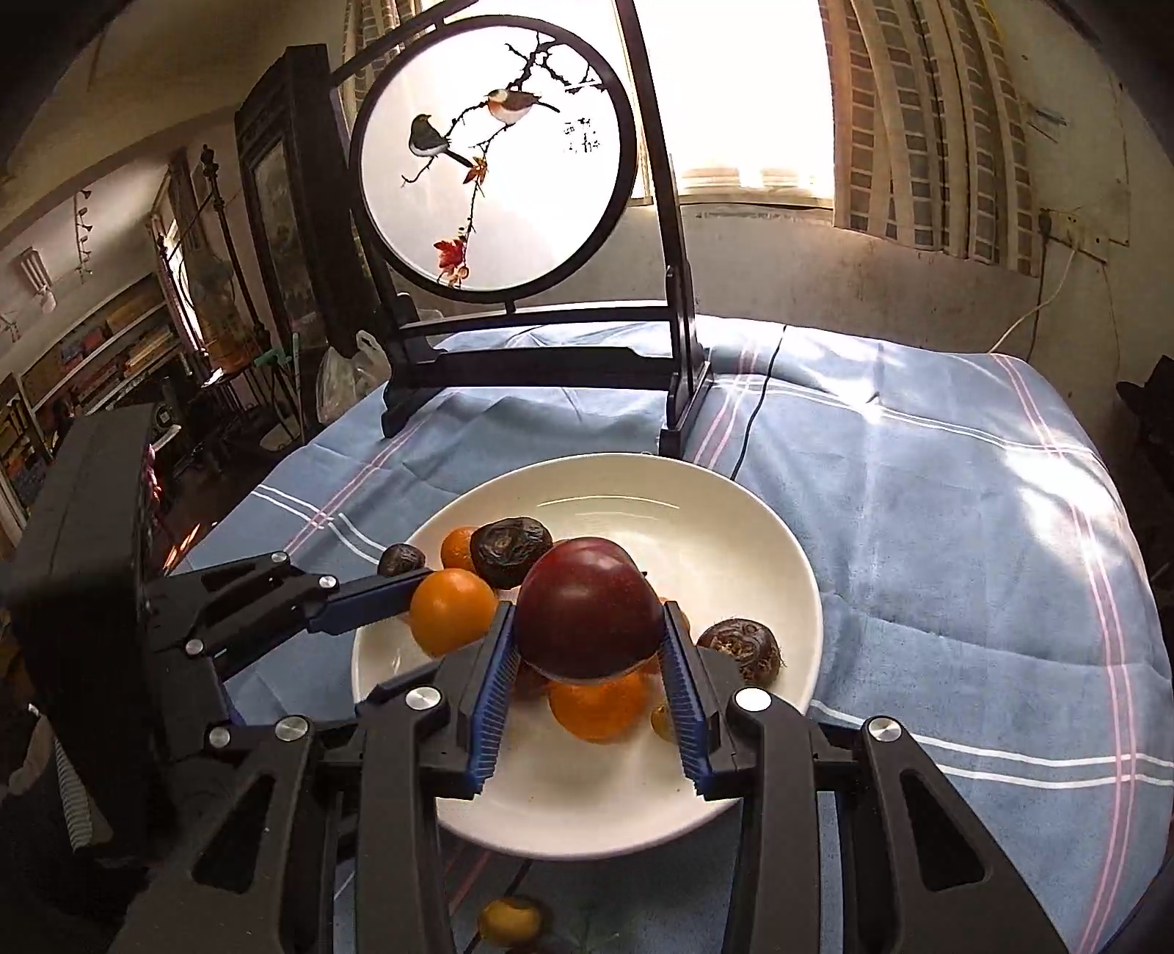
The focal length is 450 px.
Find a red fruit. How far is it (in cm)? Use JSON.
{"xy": [588, 617], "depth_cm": 10.1}
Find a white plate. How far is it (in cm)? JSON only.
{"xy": [715, 551], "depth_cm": 26.6}
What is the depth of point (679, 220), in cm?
30.0
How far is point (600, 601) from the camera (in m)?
0.10
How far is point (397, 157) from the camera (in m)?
0.32
